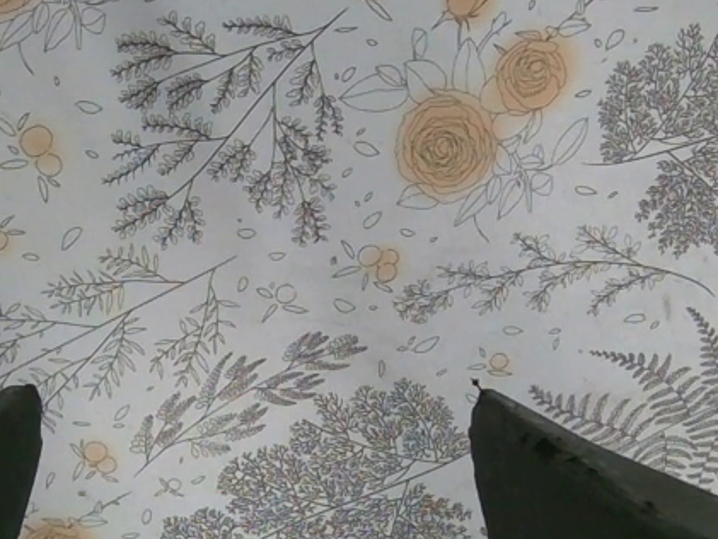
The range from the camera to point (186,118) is 27.6 centimetres.
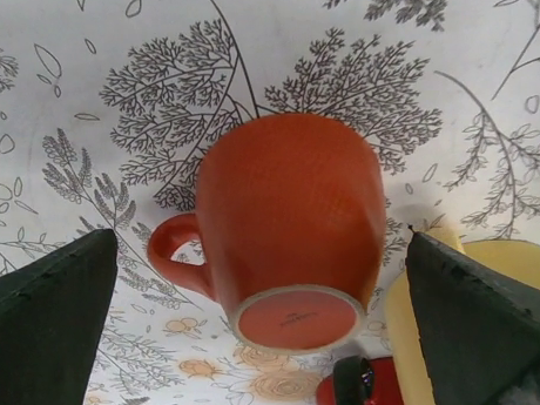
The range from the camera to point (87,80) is 14.8 centimetres.
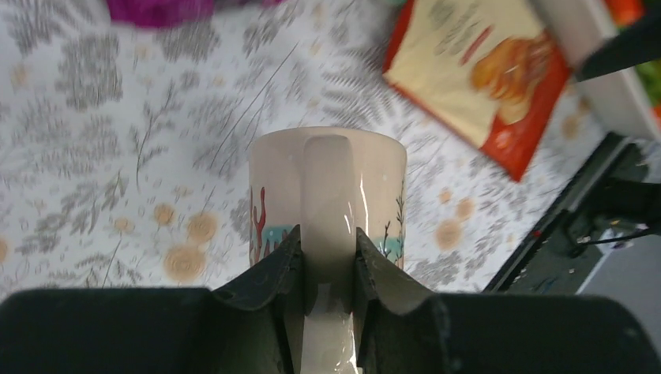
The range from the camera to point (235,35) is 34.2 centimetres.
